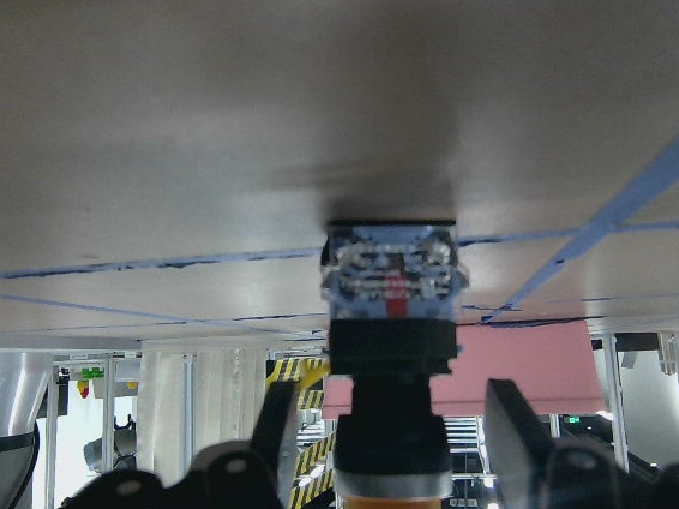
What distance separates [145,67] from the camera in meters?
0.066

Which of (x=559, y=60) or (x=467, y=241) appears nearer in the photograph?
(x=559, y=60)

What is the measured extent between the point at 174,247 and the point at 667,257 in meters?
0.183

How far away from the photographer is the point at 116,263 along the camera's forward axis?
0.609 ft

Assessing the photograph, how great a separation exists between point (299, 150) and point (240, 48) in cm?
3.1

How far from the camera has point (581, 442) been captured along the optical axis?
4.33 inches

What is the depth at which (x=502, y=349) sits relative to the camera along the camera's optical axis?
0.628 metres

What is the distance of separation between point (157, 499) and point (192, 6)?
8.3 cm

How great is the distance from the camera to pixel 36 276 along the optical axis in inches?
8.03

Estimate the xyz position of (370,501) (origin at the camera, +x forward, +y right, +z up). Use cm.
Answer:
(13.1, 0.7, -5.8)

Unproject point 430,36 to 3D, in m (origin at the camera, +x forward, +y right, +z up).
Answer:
(0.061, 0.010, 0.023)

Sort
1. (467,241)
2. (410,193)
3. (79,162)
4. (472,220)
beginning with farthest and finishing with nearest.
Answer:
(467,241)
(472,220)
(410,193)
(79,162)

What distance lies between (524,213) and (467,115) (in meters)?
0.065

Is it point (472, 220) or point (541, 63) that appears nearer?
point (541, 63)

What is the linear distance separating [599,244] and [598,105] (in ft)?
0.387

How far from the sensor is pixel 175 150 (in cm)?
9.1

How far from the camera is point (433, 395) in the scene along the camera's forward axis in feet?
2.026

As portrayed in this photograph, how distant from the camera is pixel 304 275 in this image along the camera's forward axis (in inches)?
9.02

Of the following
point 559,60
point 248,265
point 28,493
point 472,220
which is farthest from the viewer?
point 28,493

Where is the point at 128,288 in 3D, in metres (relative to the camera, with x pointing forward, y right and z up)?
(0.245, -0.091, -0.015)

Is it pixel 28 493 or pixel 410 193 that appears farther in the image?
pixel 28 493

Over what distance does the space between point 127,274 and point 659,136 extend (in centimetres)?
17.5

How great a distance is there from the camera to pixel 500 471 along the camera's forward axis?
5.05 inches
